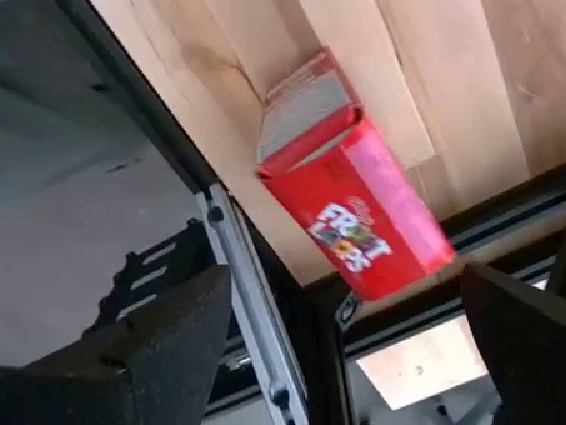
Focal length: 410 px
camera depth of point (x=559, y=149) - 0.262 m
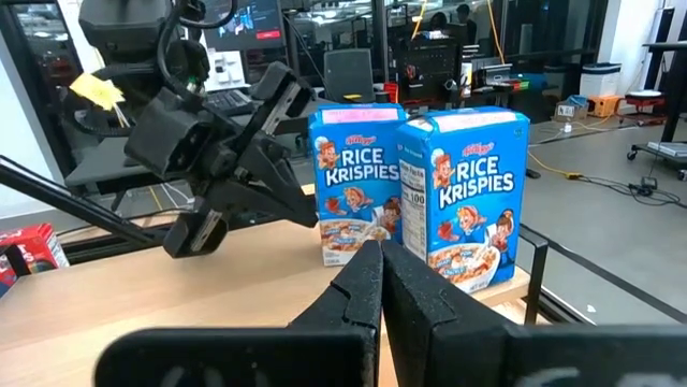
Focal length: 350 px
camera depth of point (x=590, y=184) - 2.836 m
